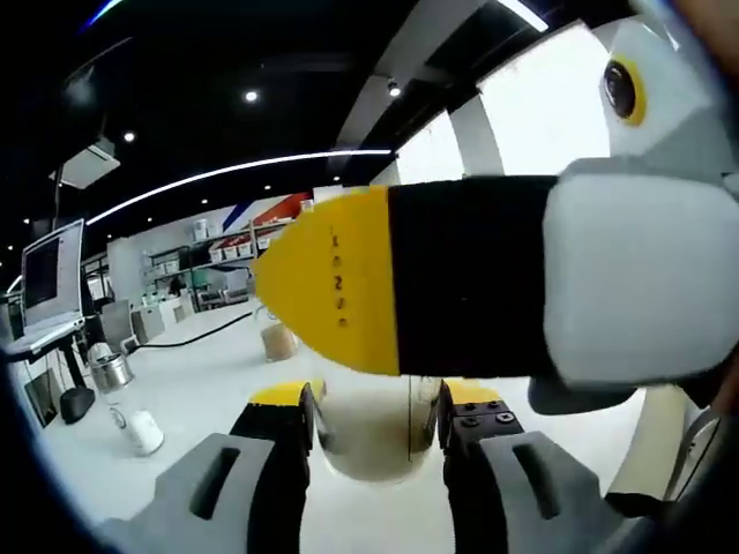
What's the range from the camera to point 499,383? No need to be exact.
0.2 m

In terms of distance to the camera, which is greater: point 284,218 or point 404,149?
Point 284,218

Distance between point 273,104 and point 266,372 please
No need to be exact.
3.2 m

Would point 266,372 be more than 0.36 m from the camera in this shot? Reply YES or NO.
NO

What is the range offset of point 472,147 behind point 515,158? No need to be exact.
0.4 m

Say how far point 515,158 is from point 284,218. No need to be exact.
4.5 m

